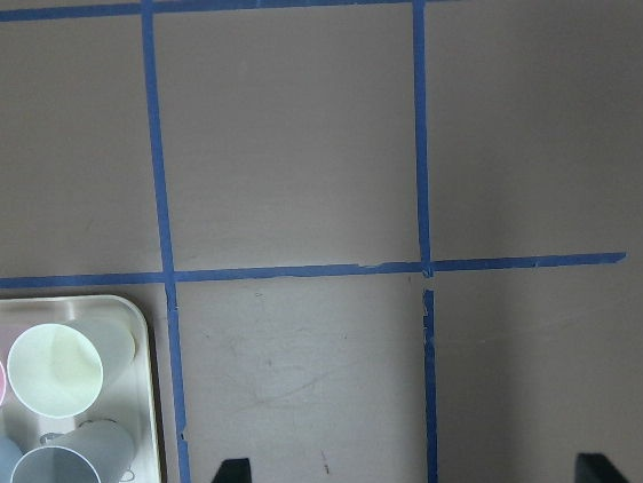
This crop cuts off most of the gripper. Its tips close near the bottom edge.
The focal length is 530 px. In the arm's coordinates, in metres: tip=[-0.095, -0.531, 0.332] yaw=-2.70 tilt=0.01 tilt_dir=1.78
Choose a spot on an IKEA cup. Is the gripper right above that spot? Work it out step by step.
IKEA cup: at (64, 480)
Going straight down, the gripper lands at: (383, 296)
Gap right in the image: about -0.280 m
Gap up in the image: about -0.151 m
Image right, in the arm's axes = (cos(yaw), sin(yaw)) = (cos(-2.70), sin(-2.70)) = (-0.904, -0.427)
Image up, in the arm's axes = (-sin(yaw), cos(yaw)) = (0.427, -0.904)
Move = gap right * image right + gap up * image up = -0.280 * (-0.904, -0.427) + (-0.151) * (0.427, -0.904) = (0.189, 0.256) m
Goal = tip + move = (-0.095, -0.531) + (0.189, 0.256) = (0.094, -0.275) m
Distance to move = sqrt(0.189^2 + 0.256^2) = 0.318 m
Lined up (within 0.02 m)? 0.318 >= 0.02, so no
